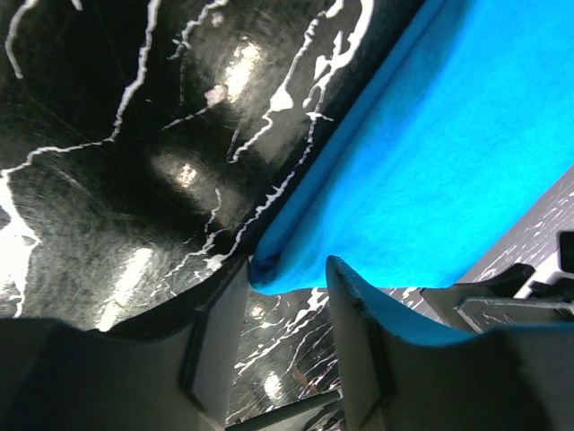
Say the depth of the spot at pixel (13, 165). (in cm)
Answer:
8.0cm.
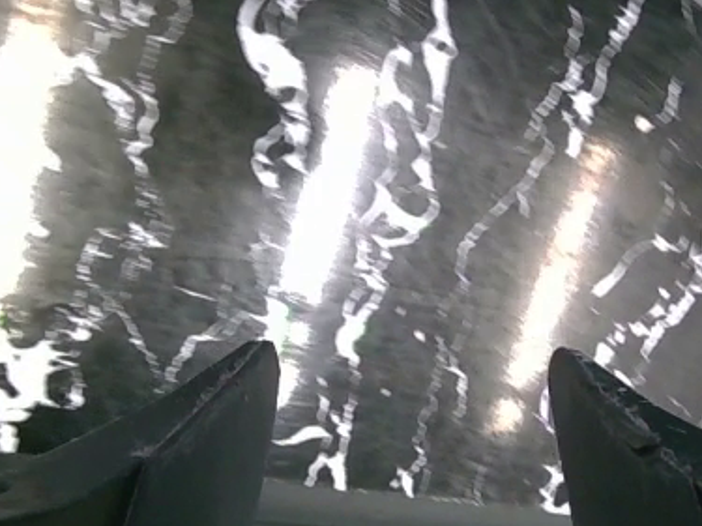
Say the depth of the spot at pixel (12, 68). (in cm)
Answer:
25.8cm.
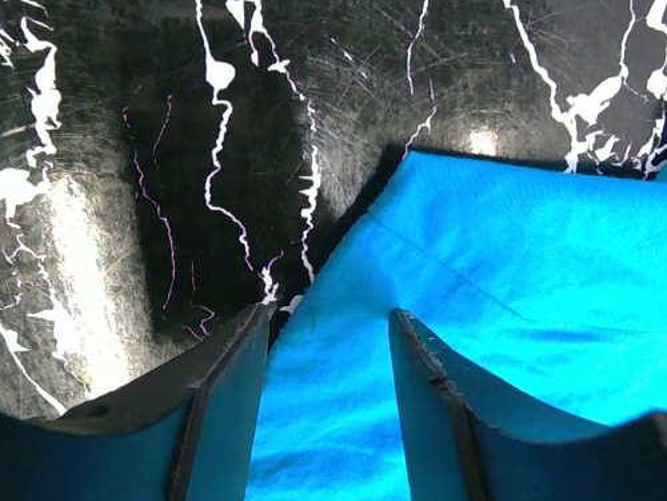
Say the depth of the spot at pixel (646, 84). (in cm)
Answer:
16.1cm.
